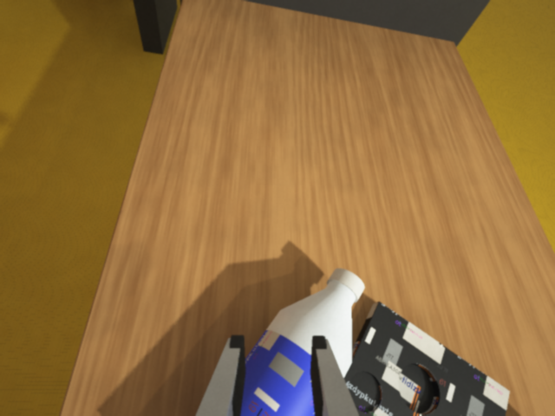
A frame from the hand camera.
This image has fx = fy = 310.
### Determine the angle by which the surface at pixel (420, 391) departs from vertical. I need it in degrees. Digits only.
90

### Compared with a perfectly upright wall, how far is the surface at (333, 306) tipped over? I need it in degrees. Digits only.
62

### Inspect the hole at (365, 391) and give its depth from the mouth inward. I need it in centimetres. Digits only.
0.4

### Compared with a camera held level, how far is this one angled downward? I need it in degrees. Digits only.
59

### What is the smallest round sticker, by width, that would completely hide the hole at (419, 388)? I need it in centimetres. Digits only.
3.8

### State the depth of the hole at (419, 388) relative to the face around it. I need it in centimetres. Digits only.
0.9

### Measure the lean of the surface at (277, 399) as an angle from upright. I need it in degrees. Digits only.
82

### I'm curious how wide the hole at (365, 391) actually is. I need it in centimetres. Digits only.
2.9

